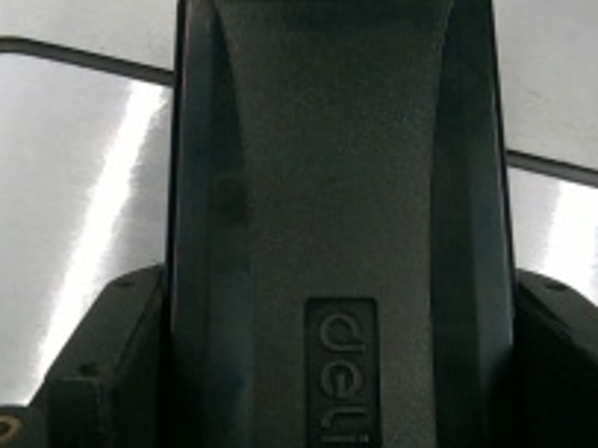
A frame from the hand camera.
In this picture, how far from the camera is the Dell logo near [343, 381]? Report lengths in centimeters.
7.8 cm
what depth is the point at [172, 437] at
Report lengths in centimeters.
7.6 cm
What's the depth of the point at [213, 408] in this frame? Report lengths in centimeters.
7.6 cm
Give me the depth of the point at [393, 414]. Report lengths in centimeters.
7.7 cm
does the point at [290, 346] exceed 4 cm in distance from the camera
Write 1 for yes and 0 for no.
1
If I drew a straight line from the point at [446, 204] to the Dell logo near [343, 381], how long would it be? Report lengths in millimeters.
26 mm
